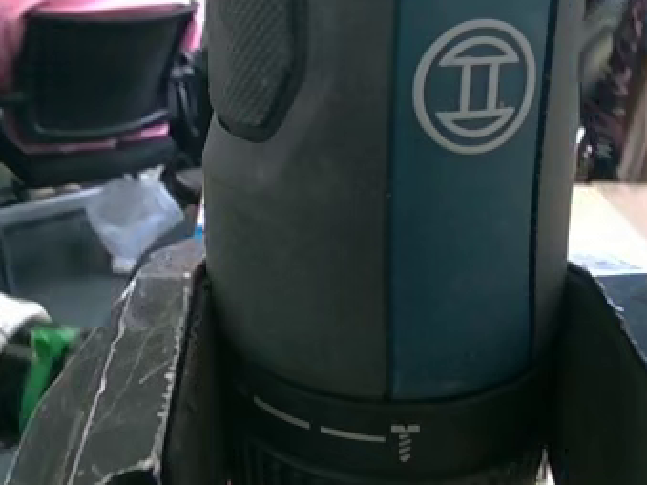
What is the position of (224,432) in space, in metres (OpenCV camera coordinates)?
(-0.011, 0.021, 0.086)

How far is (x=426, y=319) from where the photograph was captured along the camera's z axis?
70 mm

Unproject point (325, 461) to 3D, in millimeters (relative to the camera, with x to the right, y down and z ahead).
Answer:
(0, 22, 77)

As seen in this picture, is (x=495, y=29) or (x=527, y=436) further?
(x=527, y=436)

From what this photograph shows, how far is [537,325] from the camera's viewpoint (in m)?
0.077

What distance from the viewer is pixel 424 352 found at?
7.1 cm

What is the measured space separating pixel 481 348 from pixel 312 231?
0.068ft

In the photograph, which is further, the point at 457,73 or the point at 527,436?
the point at 527,436

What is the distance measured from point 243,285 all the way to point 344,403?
15 millimetres

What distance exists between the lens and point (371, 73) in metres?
0.061

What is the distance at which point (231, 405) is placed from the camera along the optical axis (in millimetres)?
84

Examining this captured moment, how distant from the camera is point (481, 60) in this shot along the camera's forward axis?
62mm

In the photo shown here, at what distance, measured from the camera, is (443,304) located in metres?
0.070

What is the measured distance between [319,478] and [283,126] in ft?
0.121

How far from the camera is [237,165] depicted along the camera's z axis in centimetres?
7.0

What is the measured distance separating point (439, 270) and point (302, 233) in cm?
1.3

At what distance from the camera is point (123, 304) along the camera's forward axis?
0.256 feet

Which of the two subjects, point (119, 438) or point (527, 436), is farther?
point (527, 436)

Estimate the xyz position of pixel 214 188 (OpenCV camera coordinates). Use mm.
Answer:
(-11, -5, 74)

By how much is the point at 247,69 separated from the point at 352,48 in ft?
0.035

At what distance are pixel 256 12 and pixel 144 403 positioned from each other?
35mm
